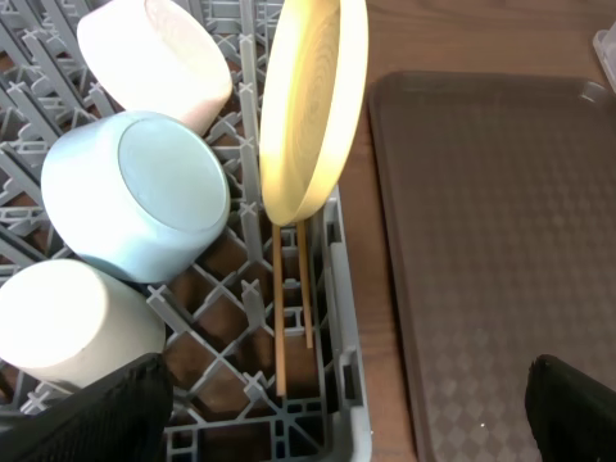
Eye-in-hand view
By how much, and which way, is the plate at [312, 108] off to the side of the gripper, in meters? Tell me briefly. About 0.025 metres to the left, I think.
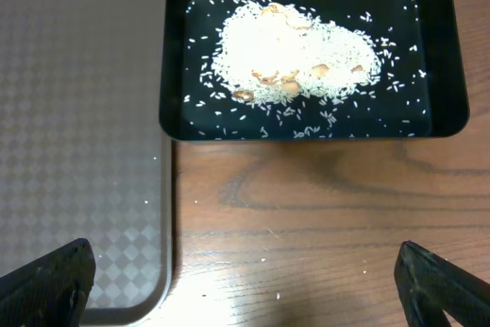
By how much, and which way, is the black tray at [357, 115] off to the side of the gripper, in meters? Tell me briefly. About 0.114 metres to the right, I think.
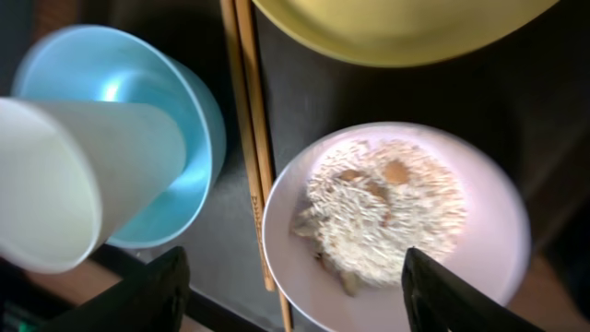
By how much, and which way, is the chopsticks at [246, 138] off to the side of the gripper, in meters? Tell me briefly. About 0.029 metres to the left, I think.
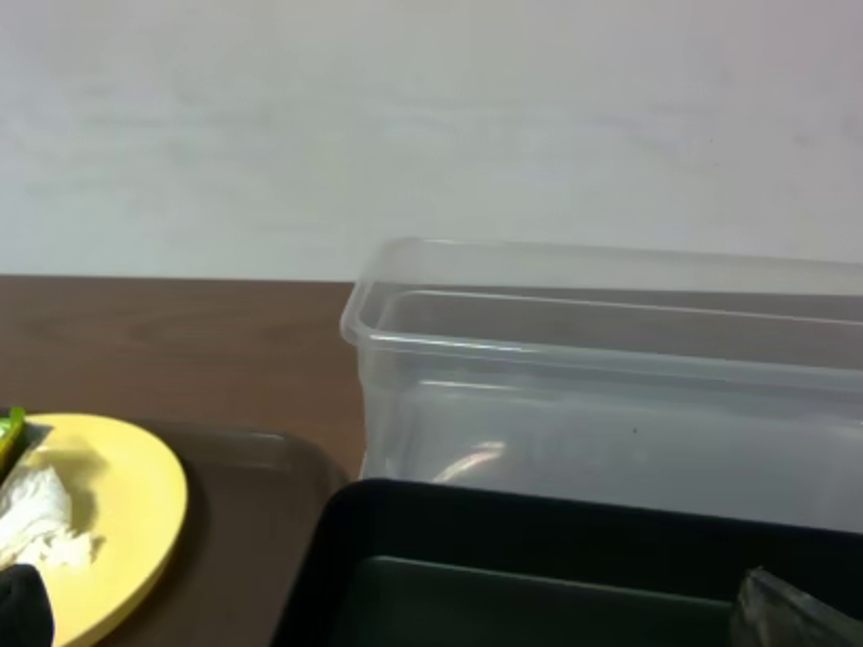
By how much, and which way, is the white tissue at [28, 510] off to the side of the gripper, in meters? Tell me briefly. About 0.167 metres to the left, I think.
